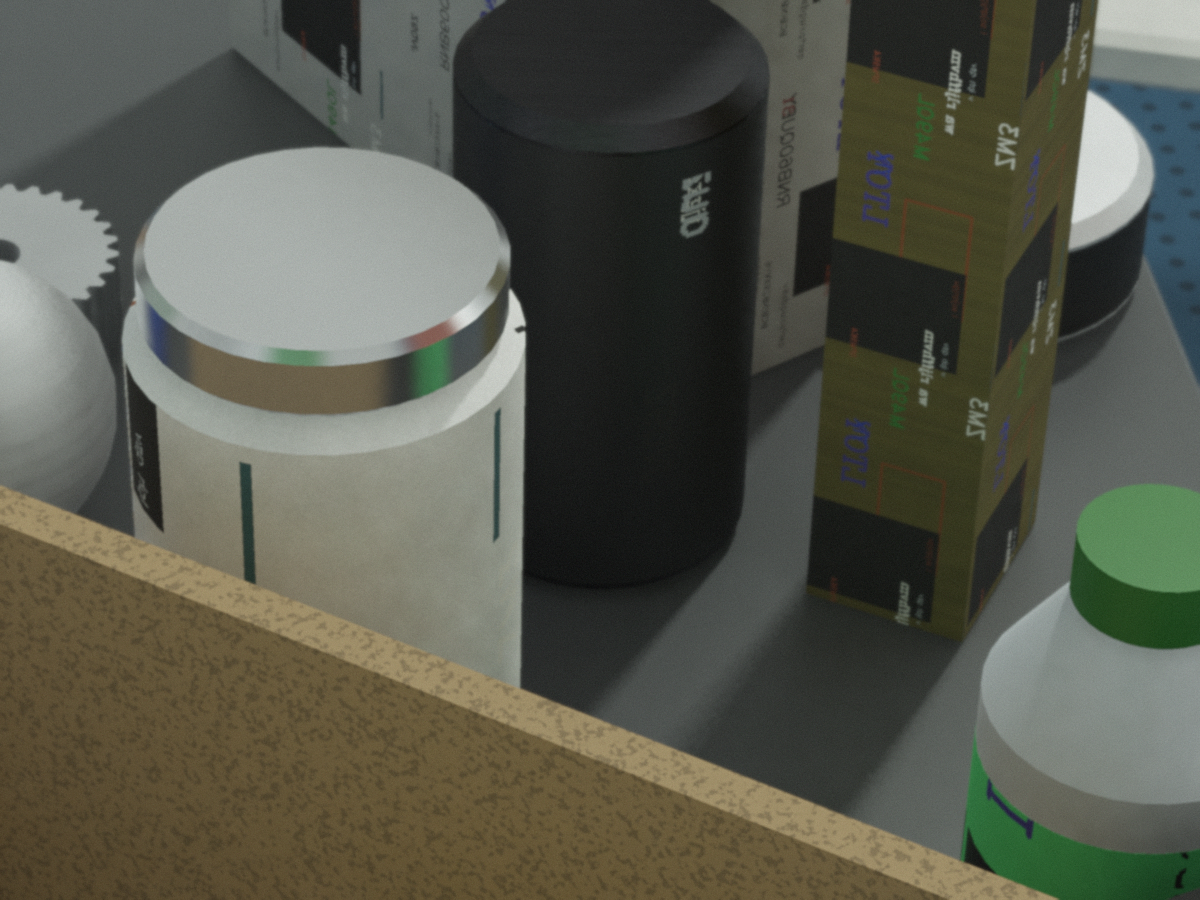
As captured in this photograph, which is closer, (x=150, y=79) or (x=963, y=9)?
(x=963, y=9)

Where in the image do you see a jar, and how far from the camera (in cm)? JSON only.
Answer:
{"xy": [336, 395], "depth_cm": 68.3}

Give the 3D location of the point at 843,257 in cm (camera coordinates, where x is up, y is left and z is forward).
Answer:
(4.0, -5.0, 77.6)

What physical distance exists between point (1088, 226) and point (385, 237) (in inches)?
9.50

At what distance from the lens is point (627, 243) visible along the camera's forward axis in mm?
772

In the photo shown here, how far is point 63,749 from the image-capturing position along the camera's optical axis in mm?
683

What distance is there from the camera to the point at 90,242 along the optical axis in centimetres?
89.3

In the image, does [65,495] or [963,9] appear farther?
[65,495]

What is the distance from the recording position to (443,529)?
708 mm

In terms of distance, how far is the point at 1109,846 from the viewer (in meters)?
0.667

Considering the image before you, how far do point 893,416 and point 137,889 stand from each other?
19.8 centimetres

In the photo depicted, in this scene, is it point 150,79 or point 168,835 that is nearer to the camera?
point 168,835

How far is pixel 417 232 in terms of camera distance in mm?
709

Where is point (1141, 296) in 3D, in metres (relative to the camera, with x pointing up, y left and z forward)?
(0.038, -0.133, 0.927)

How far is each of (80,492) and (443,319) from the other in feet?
0.521

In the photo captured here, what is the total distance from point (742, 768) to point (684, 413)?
0.077m

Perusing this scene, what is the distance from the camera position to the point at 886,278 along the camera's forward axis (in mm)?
774

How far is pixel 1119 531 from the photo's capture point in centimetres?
66.1
